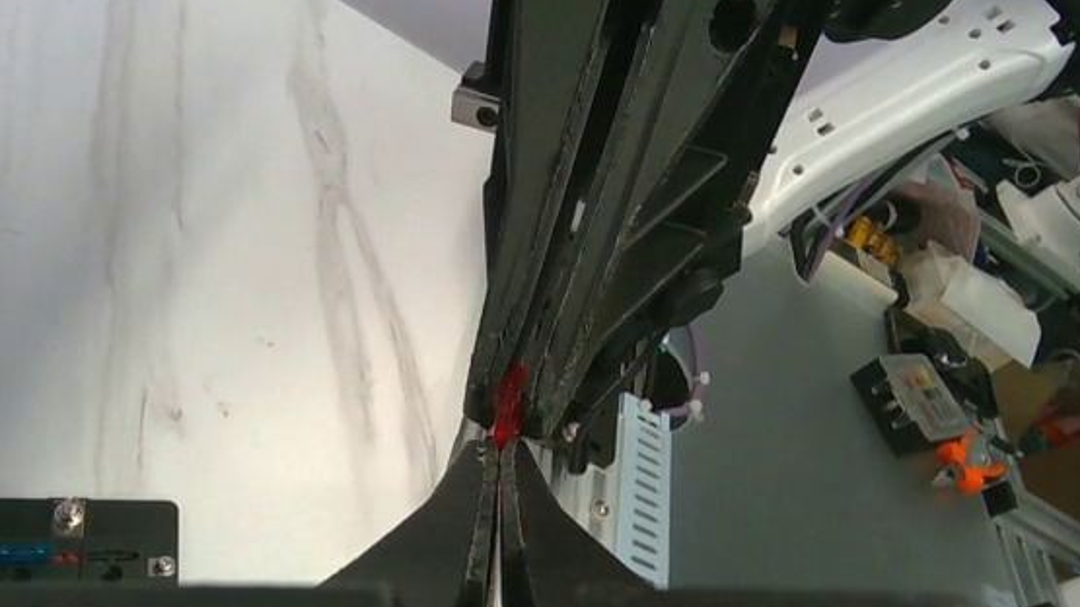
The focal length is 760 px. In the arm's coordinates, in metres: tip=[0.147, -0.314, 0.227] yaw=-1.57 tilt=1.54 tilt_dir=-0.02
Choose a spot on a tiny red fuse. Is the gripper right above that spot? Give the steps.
Tiny red fuse: pixel (508, 399)
Where the gripper would land: (466, 450)
Gap right in the image ~ 0.000 m
Gap up in the image ~ 0.003 m
Image right, in the arm's axes = (cos(yaw), sin(yaw)) = (cos(-1.57), sin(-1.57)) = (0.001, -1.000)
Image up, in the arm's axes = (-sin(yaw), cos(yaw)) = (1.000, 0.001)
Move = gap right * image right + gap up * image up = 0.000 * (0.001, -1.000) + 0.003 * (1.000, 0.001) = (0.003, 0.000) m
Goal = tip + move = (0.147, -0.314) + (0.003, 0.000) = (0.150, -0.314) m
Length of the move = sqrt(0.003**2 + 0.000**2) = 0.003 m
Lined up (within 0.02 m)? 0.003 < 0.02, so yes
